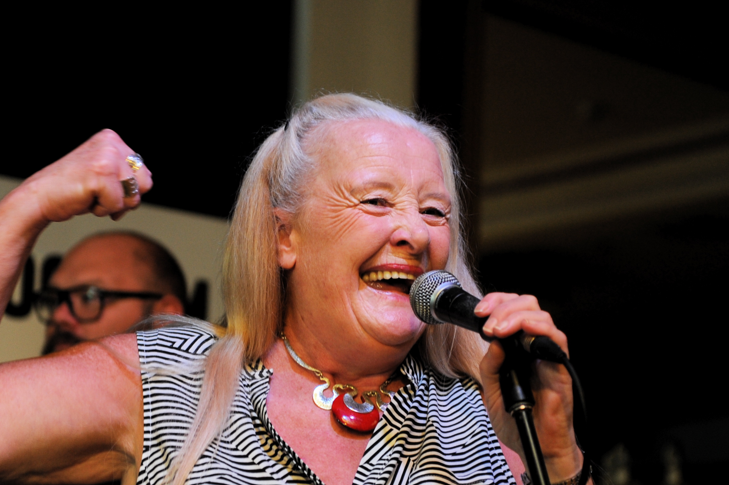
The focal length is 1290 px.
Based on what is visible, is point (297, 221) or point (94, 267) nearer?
point (297, 221)

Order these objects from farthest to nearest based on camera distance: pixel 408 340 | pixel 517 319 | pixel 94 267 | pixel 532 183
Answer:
pixel 532 183 > pixel 94 267 > pixel 408 340 > pixel 517 319

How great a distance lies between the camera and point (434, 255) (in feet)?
5.68

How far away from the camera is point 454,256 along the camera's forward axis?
1.91m

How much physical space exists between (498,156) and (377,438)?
219 inches

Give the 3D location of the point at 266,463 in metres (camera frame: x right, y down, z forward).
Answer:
(-0.12, 0.28, 1.63)

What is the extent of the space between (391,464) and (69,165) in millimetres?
567

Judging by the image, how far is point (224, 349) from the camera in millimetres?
1762

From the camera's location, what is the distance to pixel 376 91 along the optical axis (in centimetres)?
307

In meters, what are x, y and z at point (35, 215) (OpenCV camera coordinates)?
(-0.38, -0.03, 1.50)

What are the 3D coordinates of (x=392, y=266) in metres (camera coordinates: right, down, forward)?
(0.04, 0.03, 1.72)

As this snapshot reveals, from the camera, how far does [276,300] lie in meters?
1.86

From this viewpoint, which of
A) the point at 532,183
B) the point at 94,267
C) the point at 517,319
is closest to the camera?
the point at 517,319

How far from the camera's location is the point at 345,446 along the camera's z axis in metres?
1.73

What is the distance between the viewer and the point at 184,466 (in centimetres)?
158

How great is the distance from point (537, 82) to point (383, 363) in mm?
4448

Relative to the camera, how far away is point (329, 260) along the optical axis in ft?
5.76

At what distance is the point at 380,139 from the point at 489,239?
618cm

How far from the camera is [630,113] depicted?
21.2 ft

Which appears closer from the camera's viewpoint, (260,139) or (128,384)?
(128,384)

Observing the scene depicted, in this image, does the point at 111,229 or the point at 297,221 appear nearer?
the point at 297,221

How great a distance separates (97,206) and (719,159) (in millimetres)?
5701

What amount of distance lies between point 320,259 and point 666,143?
5.29 m
